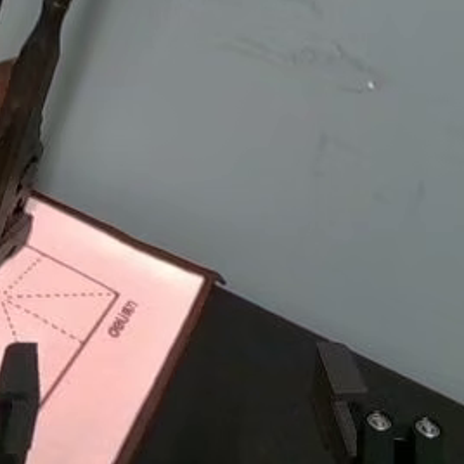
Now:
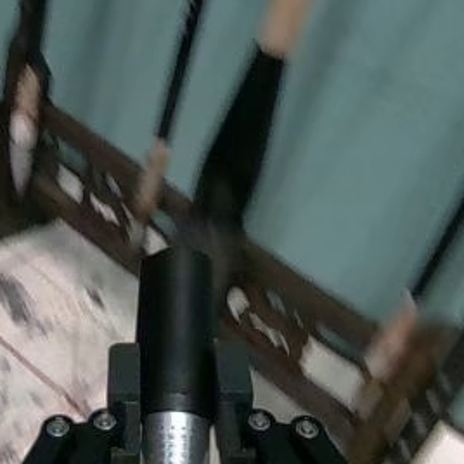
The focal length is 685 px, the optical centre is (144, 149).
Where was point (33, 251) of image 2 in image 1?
out of view
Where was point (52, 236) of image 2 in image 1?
out of view
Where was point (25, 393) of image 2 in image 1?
out of view
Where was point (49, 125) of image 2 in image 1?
out of view
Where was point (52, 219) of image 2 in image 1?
out of view
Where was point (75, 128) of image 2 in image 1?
out of view
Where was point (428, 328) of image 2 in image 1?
[3, 62]
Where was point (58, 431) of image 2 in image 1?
on the gripper
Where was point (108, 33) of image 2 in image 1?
out of view
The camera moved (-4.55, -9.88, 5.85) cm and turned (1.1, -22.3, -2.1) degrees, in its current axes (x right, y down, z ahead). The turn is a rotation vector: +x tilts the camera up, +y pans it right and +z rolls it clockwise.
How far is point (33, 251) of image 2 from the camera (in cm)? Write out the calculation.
In image 1: out of view, so can't triangulate
Estimated depth ≈ 42.4 cm
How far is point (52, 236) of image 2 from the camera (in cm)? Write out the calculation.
In image 1: out of view, so can't triangulate
Estimated depth ≈ 44.0 cm
